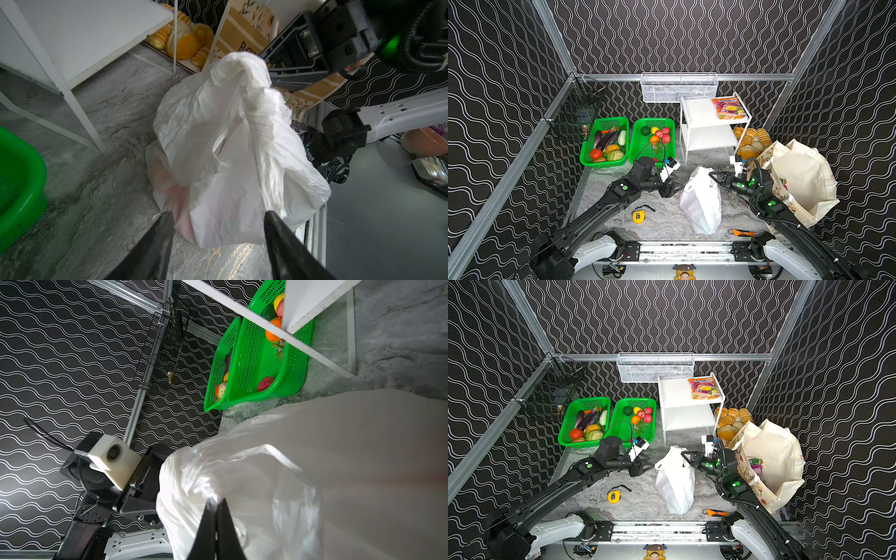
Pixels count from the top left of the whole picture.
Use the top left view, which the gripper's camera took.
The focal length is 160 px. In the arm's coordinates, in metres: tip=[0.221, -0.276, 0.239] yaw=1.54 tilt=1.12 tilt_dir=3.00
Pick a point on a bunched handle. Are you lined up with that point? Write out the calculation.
Bunched handle: pixel (242, 67)
Going straight down, the gripper lands at: (188, 245)
Offset right in the picture ≈ 0.007 m
Offset up in the picture ≈ 0.087 m
Picture right, in the arm's axes = (cos(yaw), sin(yaw)) = (cos(1.54), sin(1.54)) = (0.031, 1.000)
Picture up, in the arm's axes = (-sin(yaw), cos(yaw)) = (-1.000, 0.031)
Move = offset right × picture right + offset up × picture up = 0.007 × (0.031, 1.000) + 0.087 × (-1.000, 0.031) = (-0.087, 0.010) m
Goal = tip + move = (0.221, -0.276) + (-0.087, 0.010) = (0.134, -0.266) m
Distance to move = √((-0.087)² + 0.010²) = 0.088 m
Lined up (within 0.02 m)? 0.088 ≥ 0.02, so no
